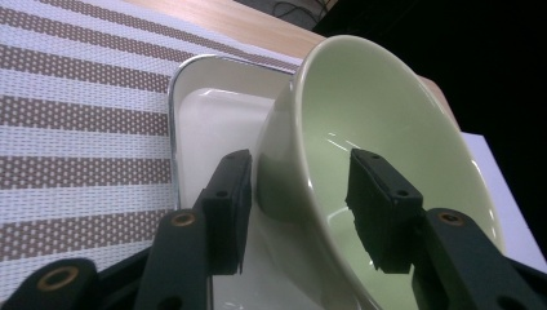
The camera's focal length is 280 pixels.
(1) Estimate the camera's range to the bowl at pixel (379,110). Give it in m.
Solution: 0.150 m.
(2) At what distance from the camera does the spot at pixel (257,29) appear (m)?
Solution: 0.231 m.
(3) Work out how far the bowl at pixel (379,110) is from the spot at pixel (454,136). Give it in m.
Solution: 0.041 m.
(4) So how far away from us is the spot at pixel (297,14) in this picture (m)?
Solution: 1.645 m.
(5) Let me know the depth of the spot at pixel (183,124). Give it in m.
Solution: 0.133 m.
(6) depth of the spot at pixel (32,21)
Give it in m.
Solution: 0.117 m.
